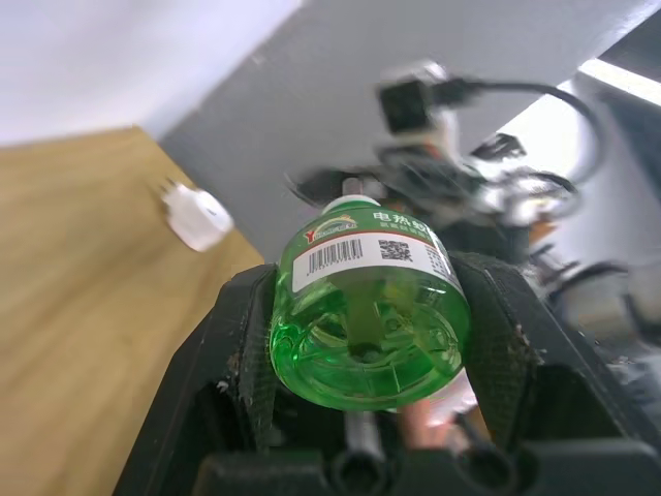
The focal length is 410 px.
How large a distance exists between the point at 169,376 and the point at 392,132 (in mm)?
272

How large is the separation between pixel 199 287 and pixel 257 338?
376 mm

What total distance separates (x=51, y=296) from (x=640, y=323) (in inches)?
16.32

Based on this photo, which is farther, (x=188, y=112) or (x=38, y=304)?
(x=188, y=112)

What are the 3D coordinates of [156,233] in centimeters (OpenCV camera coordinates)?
(-18.5, -1.5, 43.6)

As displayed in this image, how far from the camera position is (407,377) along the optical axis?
9.2 cm

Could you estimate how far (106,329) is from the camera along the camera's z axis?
29.8cm

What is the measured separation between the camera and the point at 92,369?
0.266 metres

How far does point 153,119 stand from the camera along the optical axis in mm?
595

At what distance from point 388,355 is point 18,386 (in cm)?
23.5

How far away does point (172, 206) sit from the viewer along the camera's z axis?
469mm

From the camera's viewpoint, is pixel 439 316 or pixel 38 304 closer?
pixel 439 316

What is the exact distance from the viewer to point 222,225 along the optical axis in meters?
0.483

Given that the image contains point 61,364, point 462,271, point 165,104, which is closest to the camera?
point 462,271

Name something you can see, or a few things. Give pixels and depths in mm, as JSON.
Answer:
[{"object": "mosquito repellent heater", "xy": [197, 216], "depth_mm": 463}]

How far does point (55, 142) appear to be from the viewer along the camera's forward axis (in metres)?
0.391

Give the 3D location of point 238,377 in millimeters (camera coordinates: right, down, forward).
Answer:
(-14, 20, 62)

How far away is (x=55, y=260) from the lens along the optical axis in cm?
30.1
